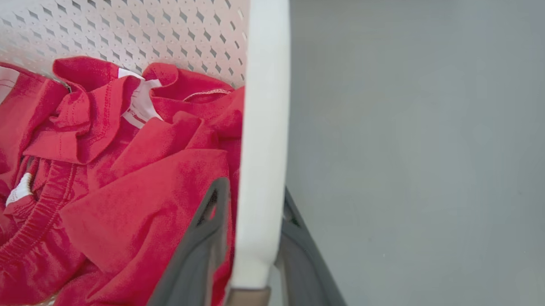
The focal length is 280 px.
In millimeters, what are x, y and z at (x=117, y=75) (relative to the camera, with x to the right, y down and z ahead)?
(-115, -57, 198)

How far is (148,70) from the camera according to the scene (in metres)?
0.193

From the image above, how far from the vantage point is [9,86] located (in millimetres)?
199

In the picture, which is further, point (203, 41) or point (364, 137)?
point (364, 137)

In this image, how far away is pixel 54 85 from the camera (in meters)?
0.194

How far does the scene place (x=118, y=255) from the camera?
13.7cm

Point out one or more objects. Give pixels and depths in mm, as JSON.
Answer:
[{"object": "laundry basket", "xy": [107, 10], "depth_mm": 166}]

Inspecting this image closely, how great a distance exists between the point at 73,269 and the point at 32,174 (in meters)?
0.075

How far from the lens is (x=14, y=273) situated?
16.4cm

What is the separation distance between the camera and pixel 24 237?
166 mm

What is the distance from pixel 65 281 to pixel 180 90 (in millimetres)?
153

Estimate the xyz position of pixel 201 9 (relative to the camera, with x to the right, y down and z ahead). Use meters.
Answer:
(-0.040, -0.081, 0.156)

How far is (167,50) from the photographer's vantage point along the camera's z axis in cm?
18.7

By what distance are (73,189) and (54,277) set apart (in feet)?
0.204

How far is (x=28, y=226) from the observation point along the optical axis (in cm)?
16.6

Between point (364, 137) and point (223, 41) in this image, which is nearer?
point (223, 41)
